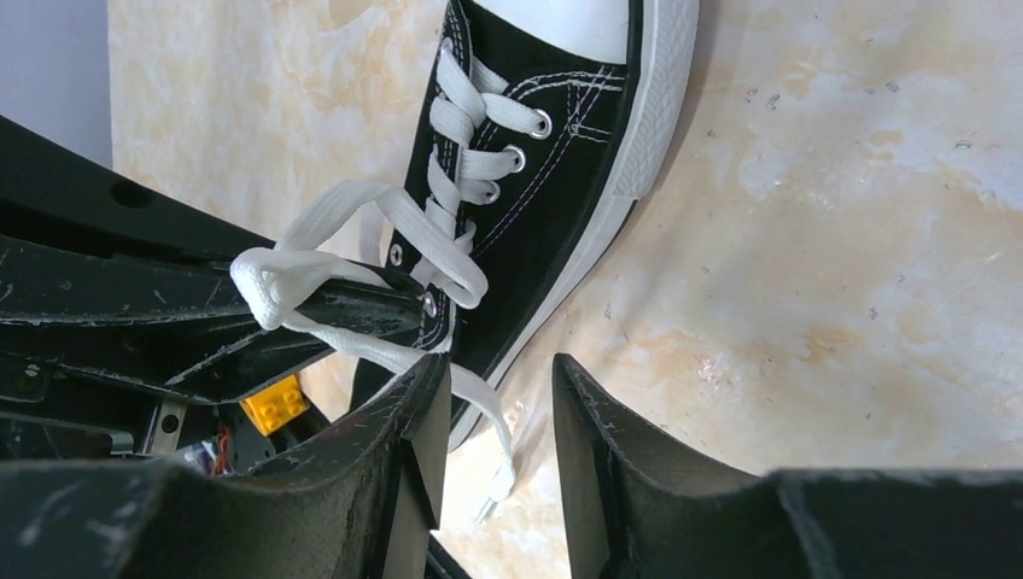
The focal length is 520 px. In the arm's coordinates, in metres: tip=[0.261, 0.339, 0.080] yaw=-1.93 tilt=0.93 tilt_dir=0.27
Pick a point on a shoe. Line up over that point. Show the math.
Shoe: pixel (555, 87)
Where the gripper would land: (606, 325)
Error right in the image ~ 0.001 m
Error up in the image ~ 0.079 m
Image right, in the arm's axes = (cos(yaw), sin(yaw)) = (cos(-1.93), sin(-1.93)) = (-0.352, -0.936)
Image up, in the arm's axes = (-sin(yaw), cos(yaw)) = (0.936, -0.352)
Move = error right * image right + error up * image up = 0.001 * (-0.352, -0.936) + 0.079 * (0.936, -0.352) = (0.074, -0.029) m
New position = tip + move = (0.261, 0.339) + (0.074, -0.029) = (0.335, 0.310) m
Distance to move = sqrt(0.074**2 + (-0.029)**2) = 0.079 m
Lined up to begin with (within 0.02 m)? 0.079 >= 0.02, so no
